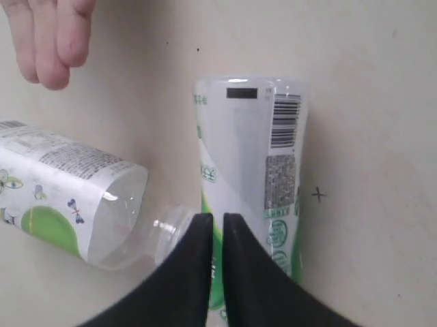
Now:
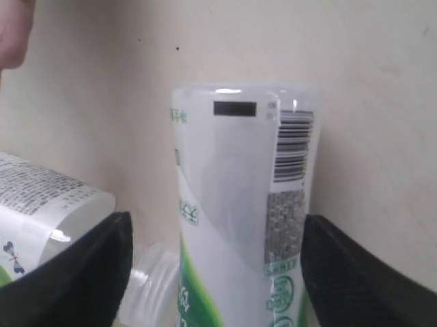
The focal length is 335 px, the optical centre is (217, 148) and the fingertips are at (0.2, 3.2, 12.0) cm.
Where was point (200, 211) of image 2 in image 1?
[217, 171]
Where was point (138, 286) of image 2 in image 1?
[168, 236]
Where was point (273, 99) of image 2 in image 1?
[270, 85]
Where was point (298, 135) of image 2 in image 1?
[288, 113]
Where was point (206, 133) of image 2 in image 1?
[221, 112]
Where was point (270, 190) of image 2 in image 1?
[268, 154]
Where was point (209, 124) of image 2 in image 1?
[224, 105]
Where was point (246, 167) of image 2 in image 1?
[250, 136]
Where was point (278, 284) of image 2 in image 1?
[275, 225]
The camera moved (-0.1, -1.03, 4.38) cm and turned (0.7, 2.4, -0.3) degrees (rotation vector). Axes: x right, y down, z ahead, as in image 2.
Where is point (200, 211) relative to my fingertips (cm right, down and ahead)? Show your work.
In image 1: (217, 171)
Lens distortion: small
Without the rotation = (217, 171) rotated by (-0.7, -2.4, 0.3) degrees = (203, 175)
Shift in y = 175 − 211 = -36 px
Pixels from centre = 175 − 148 = 27 px
Depth = (focal length × move down − pixels from centre × move ahead) / shift = (335 × (-1.03) − 27 × 4.38) / (-36) = (-345.05 − 118.26) / (-36) = -463.31 / (-36) = 12.9 cm
Right of the camera = (x − centre x) × depth / focal length = (200 − 217) × 12.9 / 335 = -0.7 cm
Down from the camera = (y − centre y) × depth / focal length = (211 − 148) × 12.9 / 335 = 2.4 cm
From the fingertips = (right, down, depth) − fingertips = (-0.7, 2.4, 12.9) − (0.2, 3.2, 12.0) = (-0.9, -0.8, 0.9) cm
Between the fingers? maybe
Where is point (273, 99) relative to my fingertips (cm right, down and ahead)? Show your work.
In image 1: (270, 85)
Lens distortion: small
Without the rotation = (270, 85) rotated by (-0.7, -2.4, 0.3) degrees = (256, 90)
Shift in x = 256 − 273 = -17 px
Pixels from centre = 256 − 217 = 39 px
Depth = (focal length × move right − pixels from centre × move ahead) / shift = (335 × (-0.1) − 39 × 4.38) / (-17) = (-33.5 − 170.82) / (-17) = -204.32 / (-17) = 12.0 cm
Right of the camera = (x − centre x) × depth / focal length = (273 − 217) × 12.0 / 335 = 2.0 cm
Down from the camera = (y − centre y) × depth / focal length = (99 − 148) × 12.0 / 335 = -1.8 cm
From the fingertips = (right, down, depth) − fingertips = (2.0, -1.8, 12.0) − (0.2, 3.2, 12.0) = (1.8, -5.0, 0.0) cm
Between the fingers? no
